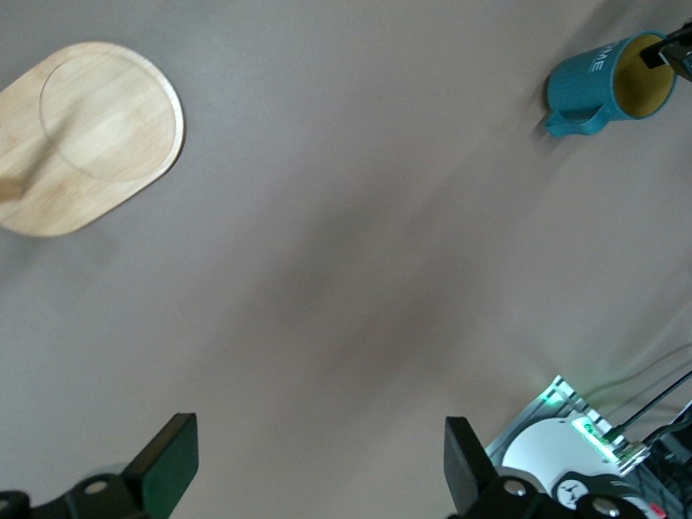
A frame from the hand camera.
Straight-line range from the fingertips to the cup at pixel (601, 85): 44.3cm.
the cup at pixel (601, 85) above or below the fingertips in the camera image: Above.
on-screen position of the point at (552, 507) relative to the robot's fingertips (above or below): Below.
